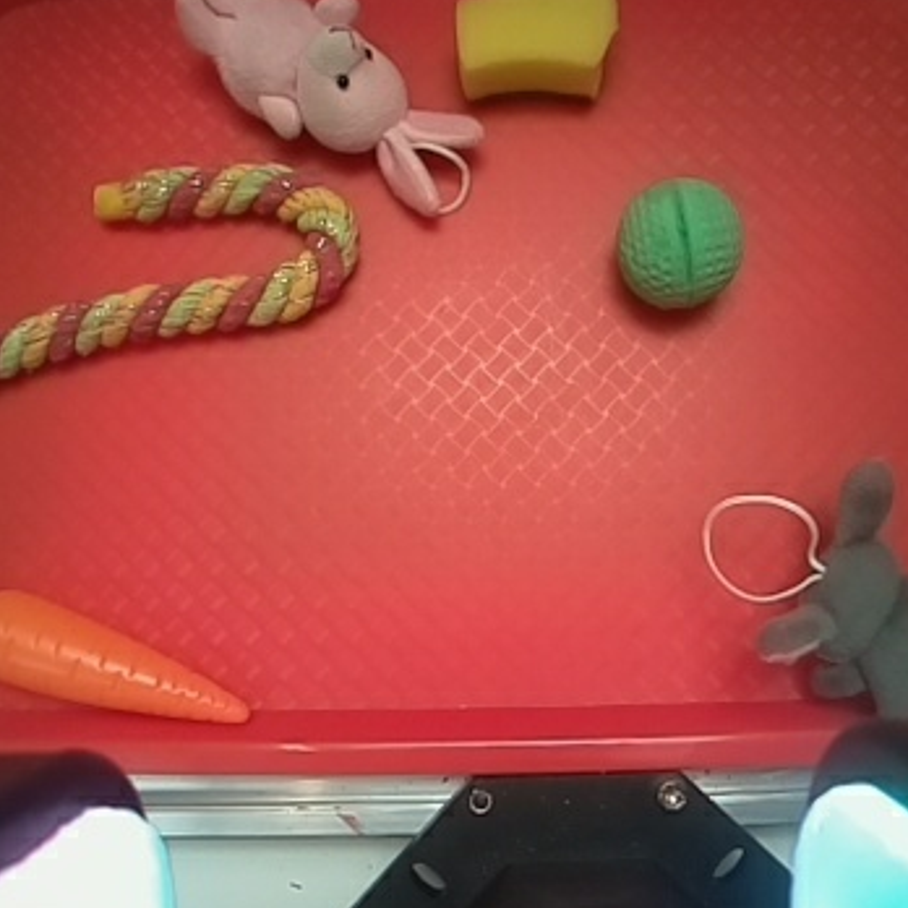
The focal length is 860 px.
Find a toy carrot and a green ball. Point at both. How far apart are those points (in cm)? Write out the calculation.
Toy carrot: pixel (76, 656), depth ≈ 28.1 cm
Green ball: pixel (679, 243), depth ≈ 27.0 cm
Offset across the image ≈ 23.6 cm
Depth offset = 28.1 - 27.0 = 1.1 cm
Distance = √(offset across the image² + depth offset²) = √(23.6² + 1.1²) = 23.6 cm
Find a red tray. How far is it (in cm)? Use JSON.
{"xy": [444, 617], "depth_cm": 29.4}
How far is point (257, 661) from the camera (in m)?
0.296
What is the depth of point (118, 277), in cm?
31.2
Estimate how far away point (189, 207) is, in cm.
30.5
